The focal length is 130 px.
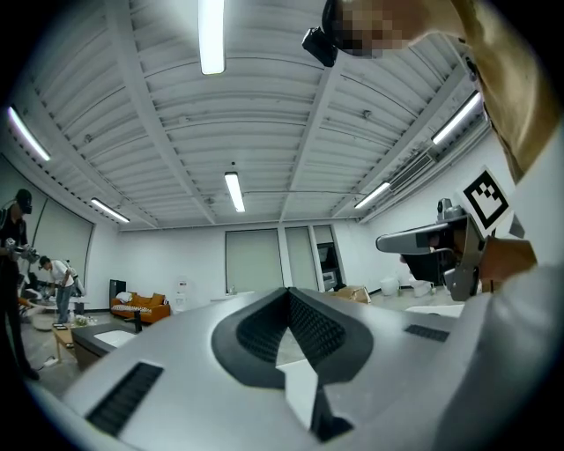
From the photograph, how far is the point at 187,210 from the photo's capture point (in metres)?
2.762

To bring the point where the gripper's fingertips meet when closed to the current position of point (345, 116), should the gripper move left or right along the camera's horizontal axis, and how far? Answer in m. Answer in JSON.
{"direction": "right", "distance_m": 0.774}

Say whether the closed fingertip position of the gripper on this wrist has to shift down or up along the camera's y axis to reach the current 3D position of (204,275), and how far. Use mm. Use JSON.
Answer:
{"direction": "down", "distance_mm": 1246}

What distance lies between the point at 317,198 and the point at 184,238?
3690mm

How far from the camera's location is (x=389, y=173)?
243.7cm

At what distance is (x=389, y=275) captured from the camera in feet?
11.080

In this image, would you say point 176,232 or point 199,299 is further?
point 176,232

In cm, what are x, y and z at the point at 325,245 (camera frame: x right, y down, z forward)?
(125.3, 67.3, 392.5)

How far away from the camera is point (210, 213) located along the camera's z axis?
2.906 m

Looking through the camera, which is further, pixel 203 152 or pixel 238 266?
pixel 238 266

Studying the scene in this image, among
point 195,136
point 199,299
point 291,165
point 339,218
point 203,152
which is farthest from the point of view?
point 339,218

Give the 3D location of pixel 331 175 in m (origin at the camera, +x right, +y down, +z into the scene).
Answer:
(0.924, -0.936, 2.438)

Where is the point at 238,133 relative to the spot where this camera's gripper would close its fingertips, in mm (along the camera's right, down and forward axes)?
(-586, -1181, 1316)

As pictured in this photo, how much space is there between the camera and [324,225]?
414.4cm

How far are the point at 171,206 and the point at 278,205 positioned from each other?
2.564m

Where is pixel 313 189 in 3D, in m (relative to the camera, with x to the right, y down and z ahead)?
(0.625, -0.733, 2.808)

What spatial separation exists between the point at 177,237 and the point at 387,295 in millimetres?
5963

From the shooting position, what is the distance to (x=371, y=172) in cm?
234.6

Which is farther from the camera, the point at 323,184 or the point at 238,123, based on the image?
the point at 323,184

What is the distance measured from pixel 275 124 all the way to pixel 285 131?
171 mm

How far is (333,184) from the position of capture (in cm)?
272.6

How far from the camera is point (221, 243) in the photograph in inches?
130.11

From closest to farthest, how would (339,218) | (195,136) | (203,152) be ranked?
1. (195,136)
2. (203,152)
3. (339,218)

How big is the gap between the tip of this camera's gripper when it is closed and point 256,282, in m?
3.470

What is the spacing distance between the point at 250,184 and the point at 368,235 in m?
4.162

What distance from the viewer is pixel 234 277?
3.095 metres

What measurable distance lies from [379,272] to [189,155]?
18.461 feet
